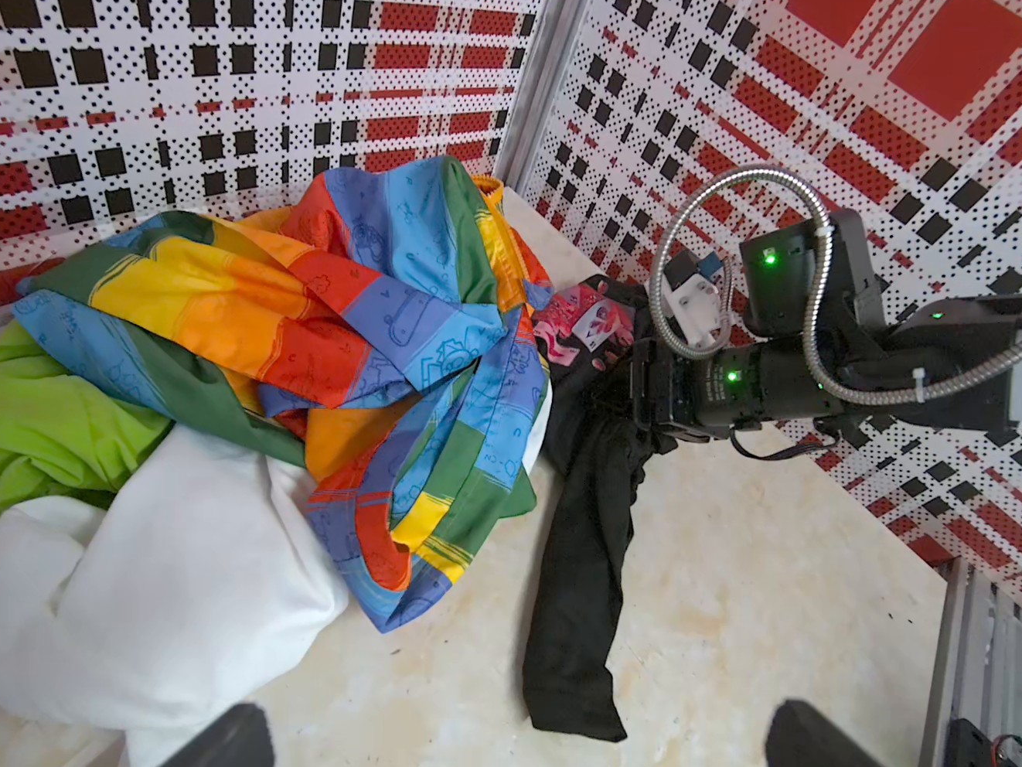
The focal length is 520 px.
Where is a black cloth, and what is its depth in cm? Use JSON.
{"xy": [597, 449], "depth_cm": 44.4}
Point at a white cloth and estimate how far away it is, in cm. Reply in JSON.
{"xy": [149, 607], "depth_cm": 26.1}
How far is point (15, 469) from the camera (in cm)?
26.3
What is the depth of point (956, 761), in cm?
43.5
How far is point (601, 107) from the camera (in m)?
0.644
